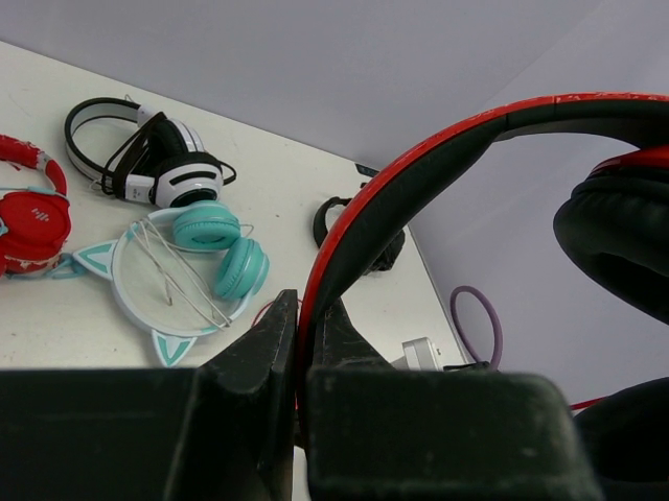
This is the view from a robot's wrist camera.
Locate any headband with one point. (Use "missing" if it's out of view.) [418, 177]
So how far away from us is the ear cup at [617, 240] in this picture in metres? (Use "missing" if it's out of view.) 0.125 m
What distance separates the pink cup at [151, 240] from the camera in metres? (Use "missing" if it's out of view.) missing
